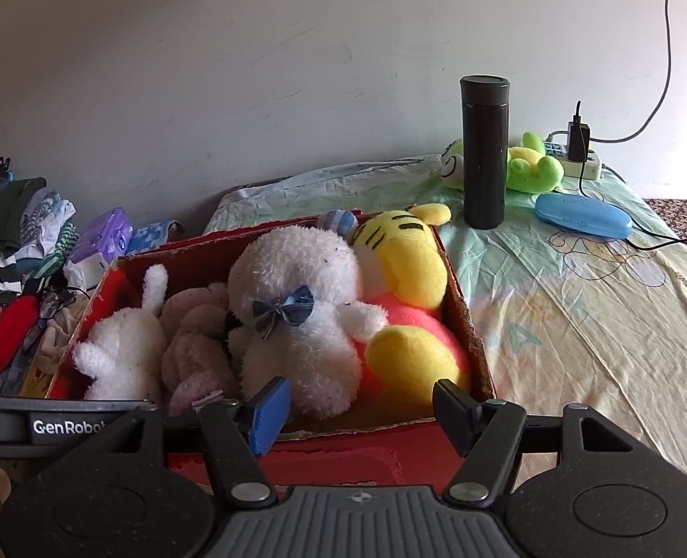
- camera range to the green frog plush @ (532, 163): 20.0in
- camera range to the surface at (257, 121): 25.7in
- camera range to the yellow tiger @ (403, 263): 8.7in
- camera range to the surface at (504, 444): 2.7in
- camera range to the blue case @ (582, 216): 17.7in
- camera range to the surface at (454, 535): 1.7in
